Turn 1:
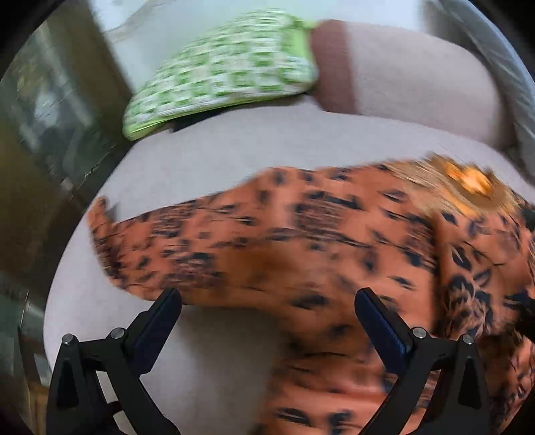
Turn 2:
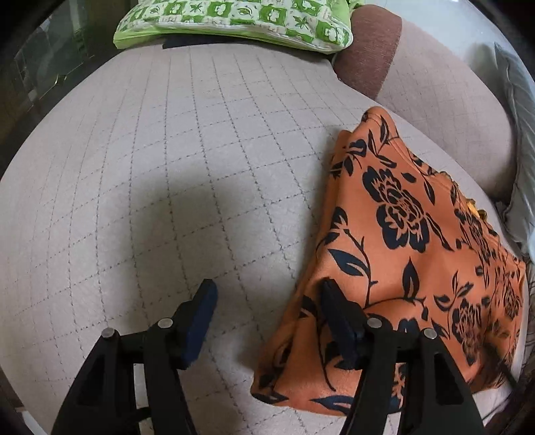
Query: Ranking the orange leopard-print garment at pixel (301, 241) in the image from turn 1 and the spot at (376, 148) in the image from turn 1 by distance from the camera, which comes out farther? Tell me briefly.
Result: It's the spot at (376, 148) in the image from turn 1.
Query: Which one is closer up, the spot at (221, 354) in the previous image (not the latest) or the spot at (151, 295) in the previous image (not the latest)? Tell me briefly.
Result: The spot at (221, 354) in the previous image (not the latest) is in front.
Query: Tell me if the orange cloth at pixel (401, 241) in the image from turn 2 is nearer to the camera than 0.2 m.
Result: yes
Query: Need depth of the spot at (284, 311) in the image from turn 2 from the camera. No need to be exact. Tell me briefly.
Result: 0.13 m.
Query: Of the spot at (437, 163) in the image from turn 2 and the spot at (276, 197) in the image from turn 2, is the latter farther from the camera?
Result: no
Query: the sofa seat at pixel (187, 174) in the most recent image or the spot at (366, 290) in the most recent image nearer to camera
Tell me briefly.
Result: The spot at (366, 290) in the most recent image is closer.
